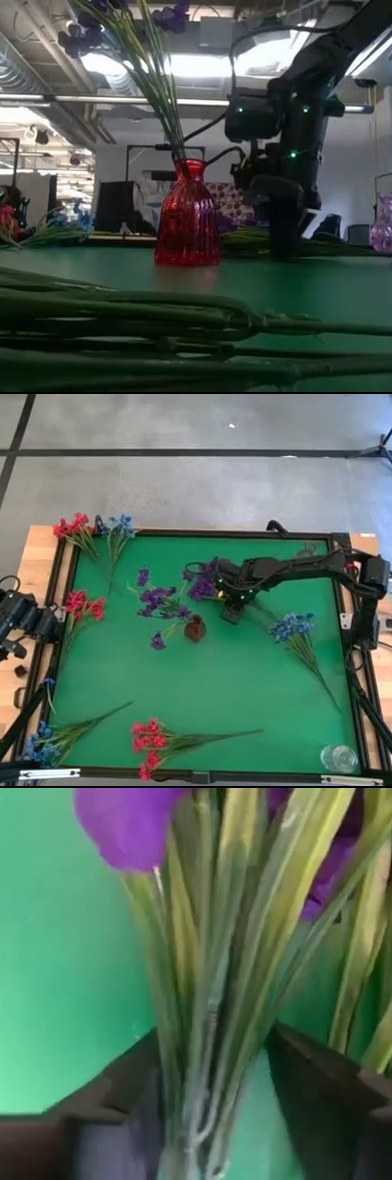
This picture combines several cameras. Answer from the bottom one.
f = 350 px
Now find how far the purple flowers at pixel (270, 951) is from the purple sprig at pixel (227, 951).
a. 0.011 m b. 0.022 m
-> a
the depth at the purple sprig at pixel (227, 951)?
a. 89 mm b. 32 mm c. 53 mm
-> a
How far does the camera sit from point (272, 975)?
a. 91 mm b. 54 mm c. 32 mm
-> a
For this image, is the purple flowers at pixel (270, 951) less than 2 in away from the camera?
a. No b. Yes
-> a
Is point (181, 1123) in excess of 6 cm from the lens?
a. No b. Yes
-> b
